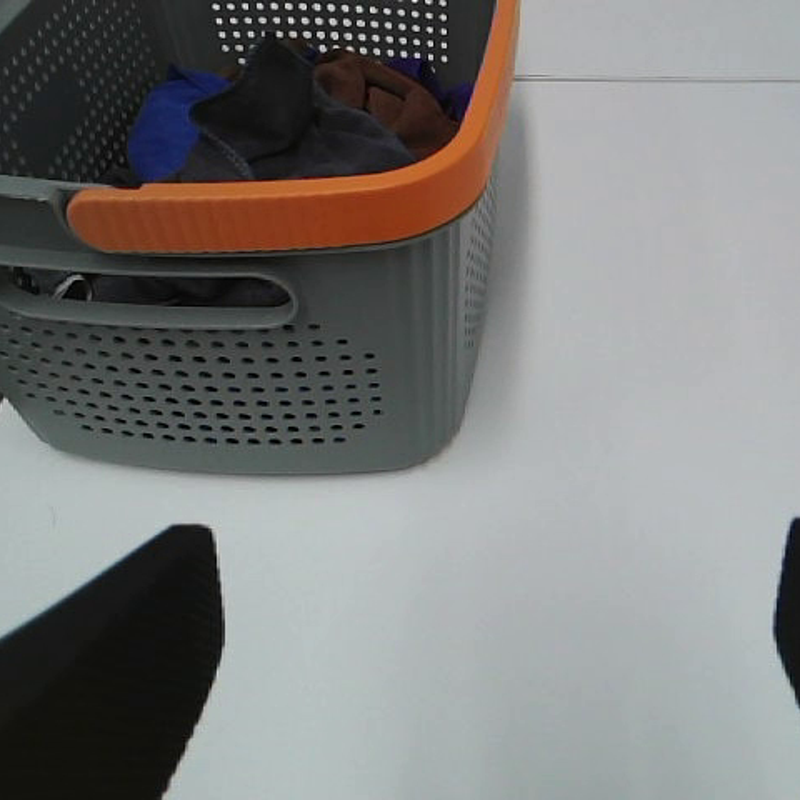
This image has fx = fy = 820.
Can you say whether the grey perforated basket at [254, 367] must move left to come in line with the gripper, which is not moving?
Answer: No
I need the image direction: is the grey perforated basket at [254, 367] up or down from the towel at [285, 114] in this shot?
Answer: Down
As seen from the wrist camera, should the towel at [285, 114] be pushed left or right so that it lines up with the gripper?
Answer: Right
